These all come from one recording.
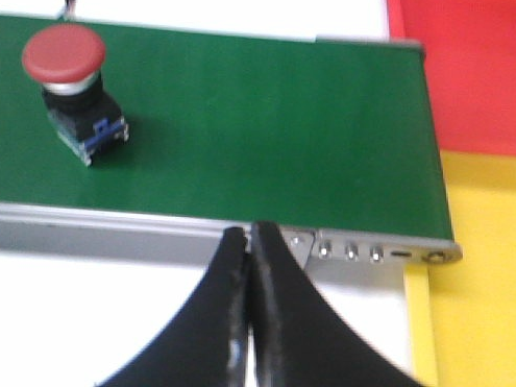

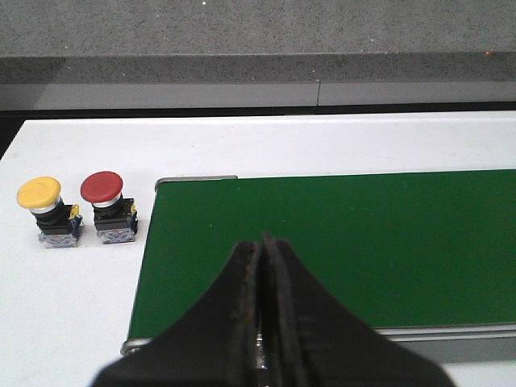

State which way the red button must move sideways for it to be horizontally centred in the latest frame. right
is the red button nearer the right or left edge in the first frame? left
